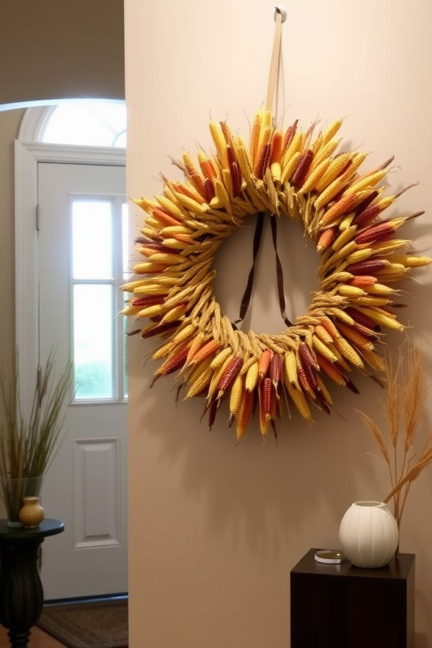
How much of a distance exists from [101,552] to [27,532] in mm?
1460

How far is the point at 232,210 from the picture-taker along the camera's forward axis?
318 centimetres

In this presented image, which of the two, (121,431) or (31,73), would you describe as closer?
(31,73)

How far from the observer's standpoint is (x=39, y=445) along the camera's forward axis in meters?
4.12

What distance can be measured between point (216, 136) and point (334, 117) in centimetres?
36

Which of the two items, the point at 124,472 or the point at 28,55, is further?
the point at 124,472

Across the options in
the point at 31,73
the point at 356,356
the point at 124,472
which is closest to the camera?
the point at 356,356

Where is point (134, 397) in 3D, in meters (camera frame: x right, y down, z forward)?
(-0.27, 0.24, 3.43)

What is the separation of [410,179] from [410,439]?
0.77m

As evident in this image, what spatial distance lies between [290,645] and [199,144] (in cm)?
156

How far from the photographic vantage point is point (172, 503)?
3.36m

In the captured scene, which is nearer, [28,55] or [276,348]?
[276,348]

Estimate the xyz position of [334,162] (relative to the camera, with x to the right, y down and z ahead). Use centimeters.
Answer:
(35, -47, 303)

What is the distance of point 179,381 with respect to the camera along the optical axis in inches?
131

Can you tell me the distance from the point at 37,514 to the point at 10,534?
0.15 metres

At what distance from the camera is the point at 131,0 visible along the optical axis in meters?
3.42

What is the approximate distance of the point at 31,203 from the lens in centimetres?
528

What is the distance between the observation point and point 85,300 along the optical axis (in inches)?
213

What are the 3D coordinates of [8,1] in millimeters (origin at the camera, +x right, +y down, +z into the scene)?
(-841, -1305, 4276)

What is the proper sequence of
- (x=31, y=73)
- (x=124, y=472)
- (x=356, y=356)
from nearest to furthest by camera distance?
(x=356, y=356) → (x=31, y=73) → (x=124, y=472)

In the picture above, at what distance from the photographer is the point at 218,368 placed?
3158 mm

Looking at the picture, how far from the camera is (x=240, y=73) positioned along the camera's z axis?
3281 millimetres

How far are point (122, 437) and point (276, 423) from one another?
7.61 ft
